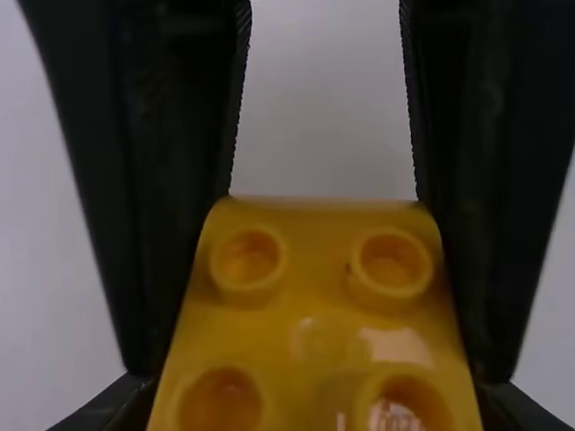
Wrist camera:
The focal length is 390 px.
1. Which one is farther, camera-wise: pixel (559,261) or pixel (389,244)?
pixel (559,261)
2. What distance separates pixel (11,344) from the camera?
10.8 cm
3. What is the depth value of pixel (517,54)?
3.8 cm
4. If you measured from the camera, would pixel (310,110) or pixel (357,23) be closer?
pixel (310,110)
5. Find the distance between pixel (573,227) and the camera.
12.7 cm
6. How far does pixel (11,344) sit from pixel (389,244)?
10.6 cm
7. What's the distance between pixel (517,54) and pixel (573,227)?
11.8 cm
